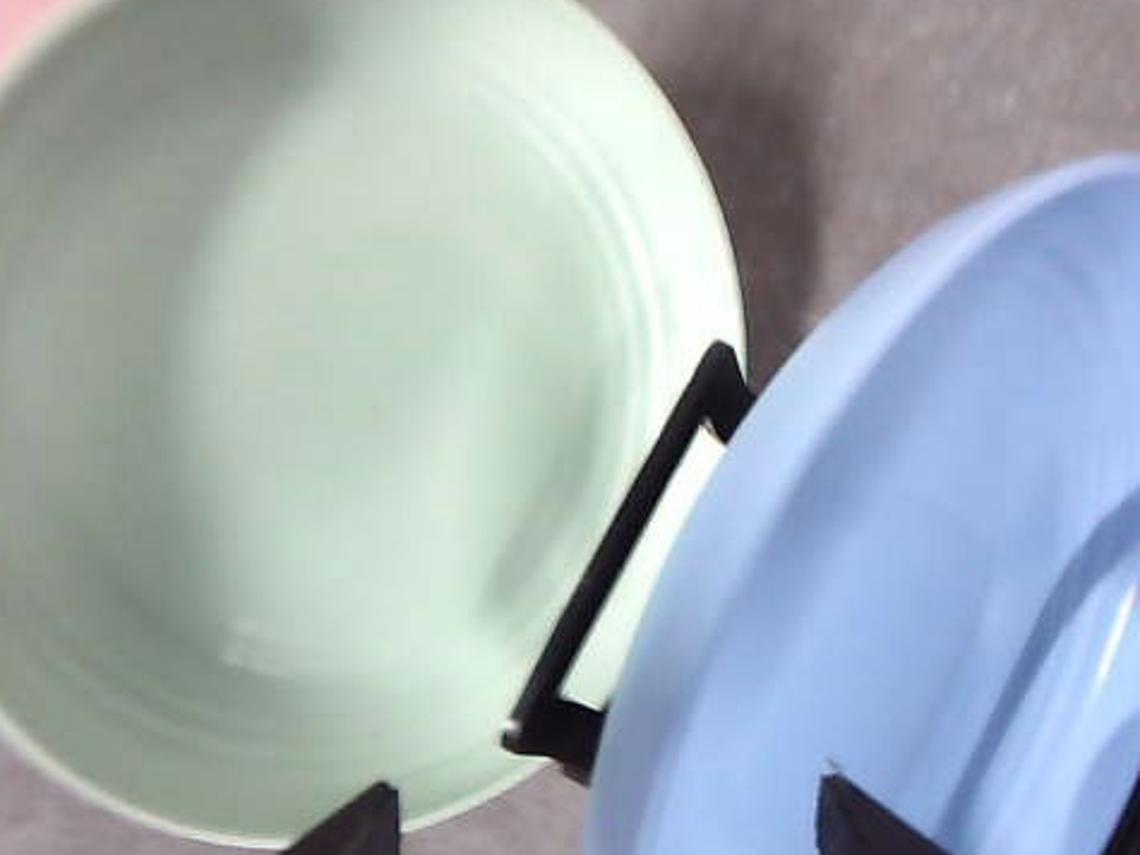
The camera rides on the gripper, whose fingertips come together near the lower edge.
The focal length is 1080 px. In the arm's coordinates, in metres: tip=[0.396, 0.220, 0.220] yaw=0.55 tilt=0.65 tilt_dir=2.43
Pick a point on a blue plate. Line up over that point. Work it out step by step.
Blue plate: at (946, 632)
Spot straight below the gripper: (612, 816)
Error right in the image: about 0.047 m
Error up in the image: about 0.036 m
Image right, in the arm's axes = (cos(yaw), sin(yaw)) = (cos(0.55), sin(0.55)) = (0.853, 0.523)
Image up, in the arm's axes = (-sin(yaw), cos(yaw)) = (-0.523, 0.853)
Move = error right * image right + error up * image up = 0.047 * (0.853, 0.523) + 0.036 * (-0.523, 0.853) = (0.021, 0.055) m
New position = tip + move = (0.396, 0.220) + (0.021, 0.055) = (0.417, 0.275) m
Distance to move = sqrt(0.021^2 + 0.055^2) = 0.059 m
Lined up to begin with (within 0.02 m)? 0.059 >= 0.02, so no
